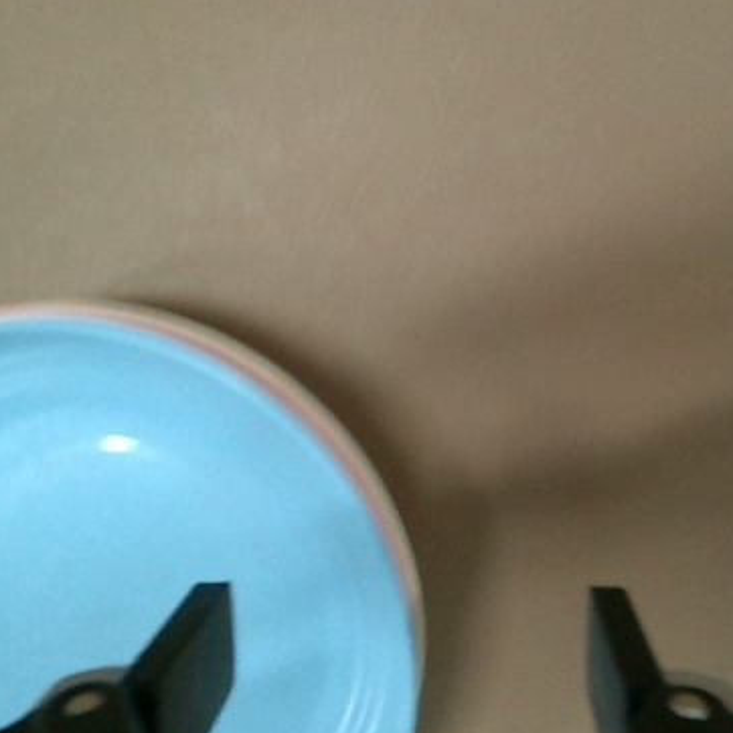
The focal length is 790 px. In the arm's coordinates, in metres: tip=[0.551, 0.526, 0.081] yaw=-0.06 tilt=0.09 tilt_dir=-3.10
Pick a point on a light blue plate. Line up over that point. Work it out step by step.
Light blue plate: at (33, 472)
Spot straight below the gripper: (458, 487)
Offset right in the picture ~ -0.132 m
Offset up in the picture ~ 0.008 m
Picture right, in the arm's axes = (cos(yaw), sin(yaw)) = (cos(-0.06), sin(-0.06)) = (0.998, -0.060)
Picture up, in the arm's axes = (-sin(yaw), cos(yaw)) = (0.060, 0.998)
Move = offset right * picture right + offset up * picture up = -0.132 * (0.998, -0.060) + 0.008 * (0.060, 0.998) = (-0.131, 0.016) m
Goal = tip + move = (0.551, 0.526) + (-0.131, 0.016) = (0.420, 0.542) m
Distance to move = sqrt((-0.131)**2 + 0.016**2) = 0.132 m
Lined up already (within 0.02 m)? 0.132 >= 0.02, so no
